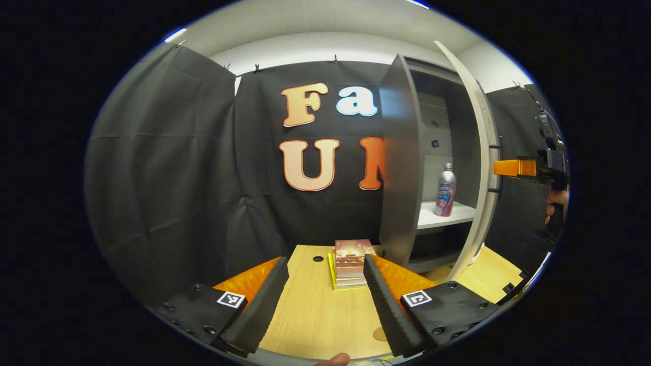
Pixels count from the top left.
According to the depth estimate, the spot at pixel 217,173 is 0.704 metres from the camera.
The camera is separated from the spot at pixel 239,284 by 0.084 metres.
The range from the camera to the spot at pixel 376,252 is 0.769 metres.
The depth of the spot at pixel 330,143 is 0.842 metres.
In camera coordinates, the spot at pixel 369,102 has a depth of 0.803 metres.
